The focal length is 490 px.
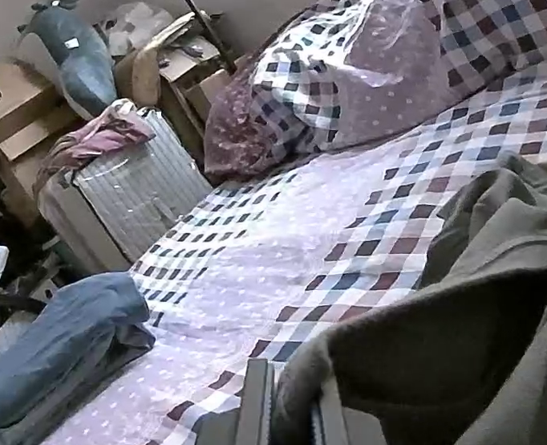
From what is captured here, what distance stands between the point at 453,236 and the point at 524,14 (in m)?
0.490

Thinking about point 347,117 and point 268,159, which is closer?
point 347,117

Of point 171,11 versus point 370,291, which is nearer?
point 370,291

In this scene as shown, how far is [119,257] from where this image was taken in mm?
1370

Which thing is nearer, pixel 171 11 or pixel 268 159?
pixel 268 159

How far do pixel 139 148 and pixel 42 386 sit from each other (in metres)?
0.972

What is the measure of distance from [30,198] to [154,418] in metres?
1.403

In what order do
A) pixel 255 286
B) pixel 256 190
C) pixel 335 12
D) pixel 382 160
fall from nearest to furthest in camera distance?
pixel 255 286
pixel 382 160
pixel 256 190
pixel 335 12

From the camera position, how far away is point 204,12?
1.524 m

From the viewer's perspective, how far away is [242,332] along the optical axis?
50.8cm

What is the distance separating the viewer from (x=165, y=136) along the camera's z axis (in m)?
1.477

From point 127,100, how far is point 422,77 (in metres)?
1.009

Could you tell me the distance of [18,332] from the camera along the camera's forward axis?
58.13 inches

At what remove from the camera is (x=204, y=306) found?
0.638 metres

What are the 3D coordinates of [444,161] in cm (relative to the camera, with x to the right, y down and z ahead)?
(20.0, -7.3, 55.3)

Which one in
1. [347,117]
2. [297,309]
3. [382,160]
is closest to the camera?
[297,309]

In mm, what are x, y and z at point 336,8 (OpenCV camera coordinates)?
(147, -512, 1098)

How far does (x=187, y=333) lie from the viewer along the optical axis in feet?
1.949

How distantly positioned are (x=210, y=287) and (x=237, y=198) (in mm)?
340

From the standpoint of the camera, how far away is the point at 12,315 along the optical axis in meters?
1.502

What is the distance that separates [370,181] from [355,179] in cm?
4.0

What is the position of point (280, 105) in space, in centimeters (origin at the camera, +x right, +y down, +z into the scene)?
(1.3, -22.8, 94.9)

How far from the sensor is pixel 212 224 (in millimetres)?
932
